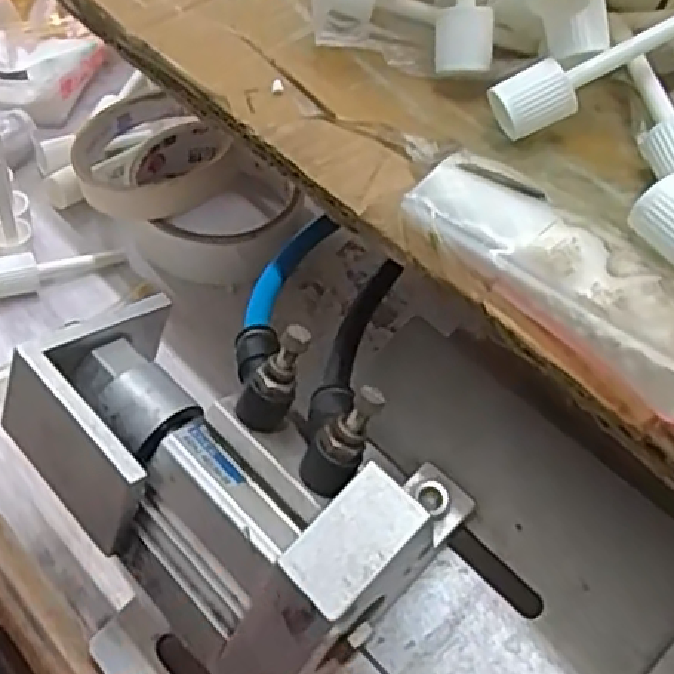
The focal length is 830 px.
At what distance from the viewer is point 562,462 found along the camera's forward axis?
28.9cm

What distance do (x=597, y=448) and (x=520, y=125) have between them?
0.11 metres

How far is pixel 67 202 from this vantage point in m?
0.41

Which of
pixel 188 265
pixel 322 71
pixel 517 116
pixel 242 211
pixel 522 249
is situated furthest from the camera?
pixel 242 211

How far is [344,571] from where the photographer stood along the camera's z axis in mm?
212

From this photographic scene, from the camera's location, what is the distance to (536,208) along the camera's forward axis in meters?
0.23

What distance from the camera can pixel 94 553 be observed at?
313 millimetres

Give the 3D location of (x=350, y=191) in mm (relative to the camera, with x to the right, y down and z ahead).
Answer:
(4, -43, 245)

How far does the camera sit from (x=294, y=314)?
40.3 cm

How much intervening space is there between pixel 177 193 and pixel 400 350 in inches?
5.21

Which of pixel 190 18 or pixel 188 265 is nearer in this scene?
pixel 190 18

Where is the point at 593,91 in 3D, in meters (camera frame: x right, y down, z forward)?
(0.084, -0.082, 0.278)

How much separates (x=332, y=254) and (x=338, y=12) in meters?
0.15

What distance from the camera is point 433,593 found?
27.4cm

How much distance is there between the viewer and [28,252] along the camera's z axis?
0.37 m

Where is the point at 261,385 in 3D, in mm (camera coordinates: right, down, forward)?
(-21, 13, 235)

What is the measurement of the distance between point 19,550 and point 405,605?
0.14 meters

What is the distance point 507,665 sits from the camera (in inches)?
10.41

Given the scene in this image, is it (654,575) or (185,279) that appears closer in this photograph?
(654,575)

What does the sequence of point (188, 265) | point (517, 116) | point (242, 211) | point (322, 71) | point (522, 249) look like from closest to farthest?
1. point (522, 249)
2. point (517, 116)
3. point (322, 71)
4. point (188, 265)
5. point (242, 211)

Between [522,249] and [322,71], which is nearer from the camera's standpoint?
[522,249]

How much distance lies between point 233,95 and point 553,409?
0.495 ft
